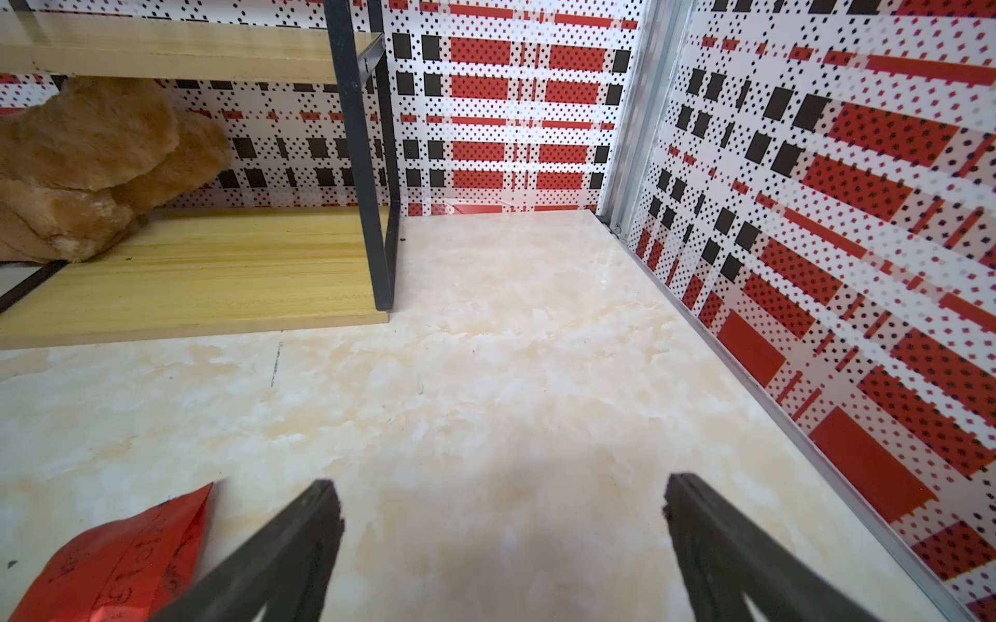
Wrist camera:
1. Check: the red packet near (124, 560) lies to the left of the end effector? True or false?
true
2. Tell me the along-axis distance from the gripper's tips to the red packet near (124, 560).
0.028 metres
3. Point the gripper at the red packet near (124, 560): going by the camera picture, up or down?
down
